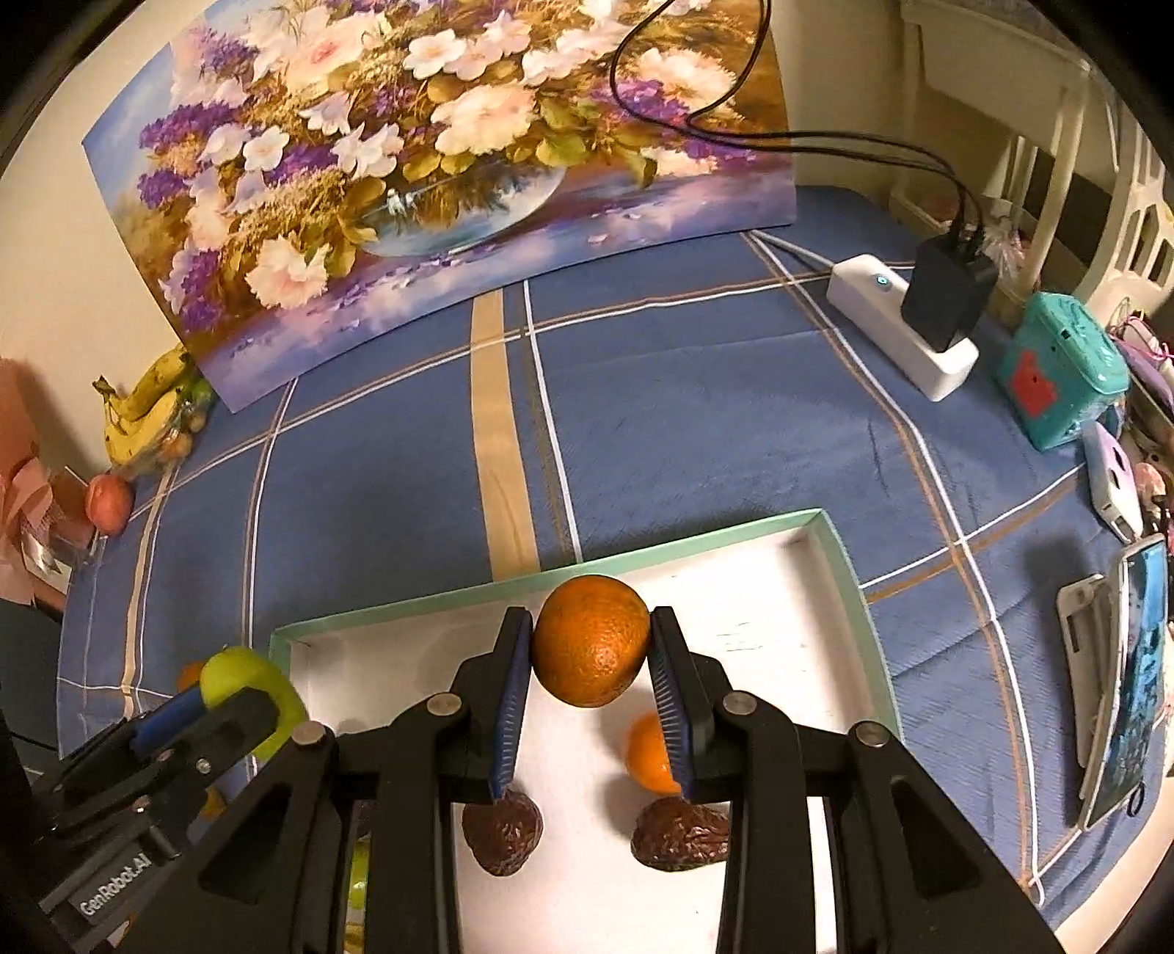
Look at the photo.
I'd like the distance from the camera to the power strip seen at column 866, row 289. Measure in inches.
9.1 in, roughly.
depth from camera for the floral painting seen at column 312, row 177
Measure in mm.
Looks like 225 mm.
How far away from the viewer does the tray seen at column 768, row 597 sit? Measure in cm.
Roughly 18.9 cm.
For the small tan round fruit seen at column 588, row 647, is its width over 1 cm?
yes
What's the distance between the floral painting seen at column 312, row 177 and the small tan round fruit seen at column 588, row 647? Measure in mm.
About 371 mm, straight-line.
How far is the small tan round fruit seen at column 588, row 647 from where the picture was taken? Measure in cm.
Depth: 10.1 cm.
